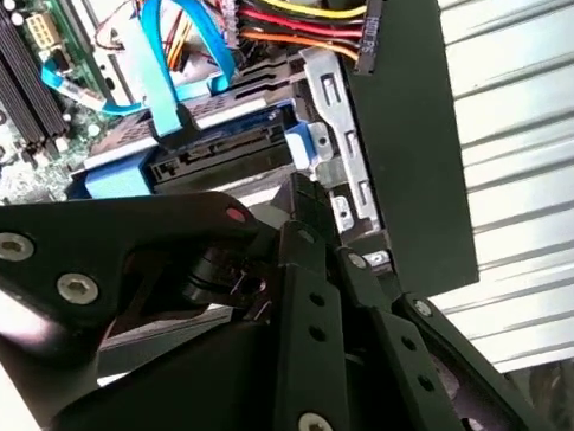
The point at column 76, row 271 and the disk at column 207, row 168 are 13.8 cm apart.
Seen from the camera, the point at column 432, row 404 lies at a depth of 8.1 cm.
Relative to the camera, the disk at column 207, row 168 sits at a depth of 20.8 cm.
